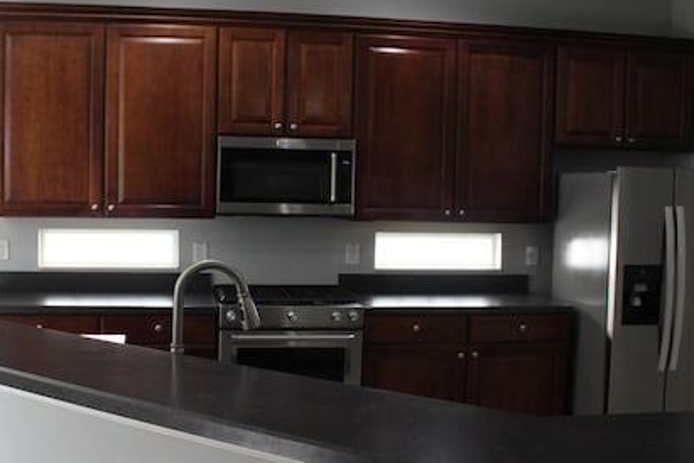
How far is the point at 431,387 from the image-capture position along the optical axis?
4407 millimetres

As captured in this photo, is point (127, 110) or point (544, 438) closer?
point (544, 438)

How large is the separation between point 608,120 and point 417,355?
1.75m

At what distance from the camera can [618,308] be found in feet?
14.2

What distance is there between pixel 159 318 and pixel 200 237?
0.76 m

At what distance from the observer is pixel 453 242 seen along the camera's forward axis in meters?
5.11

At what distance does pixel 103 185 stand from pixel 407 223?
1750mm

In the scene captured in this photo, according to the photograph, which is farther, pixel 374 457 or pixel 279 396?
pixel 279 396

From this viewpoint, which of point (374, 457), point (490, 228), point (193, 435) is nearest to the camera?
point (374, 457)

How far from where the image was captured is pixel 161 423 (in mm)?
1446

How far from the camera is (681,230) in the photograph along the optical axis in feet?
14.2

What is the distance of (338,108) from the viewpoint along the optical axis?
450 centimetres

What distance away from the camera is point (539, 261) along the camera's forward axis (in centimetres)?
515

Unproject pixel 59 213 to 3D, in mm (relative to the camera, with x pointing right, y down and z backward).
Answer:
(-1468, -91, -4247)

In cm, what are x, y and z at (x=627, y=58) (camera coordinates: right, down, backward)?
(157, -97, -489)

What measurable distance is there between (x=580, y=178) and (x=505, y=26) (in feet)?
3.11

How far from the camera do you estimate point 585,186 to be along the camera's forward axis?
15.1 ft

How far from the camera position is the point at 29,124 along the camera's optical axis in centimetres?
420

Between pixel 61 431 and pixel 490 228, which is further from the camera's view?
pixel 490 228

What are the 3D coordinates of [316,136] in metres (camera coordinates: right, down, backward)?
(-0.16, -0.50, -4.49)

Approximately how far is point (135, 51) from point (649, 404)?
3172mm

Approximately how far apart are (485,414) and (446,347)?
2.96 metres

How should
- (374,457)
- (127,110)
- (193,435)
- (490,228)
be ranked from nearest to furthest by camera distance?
1. (374,457)
2. (193,435)
3. (127,110)
4. (490,228)
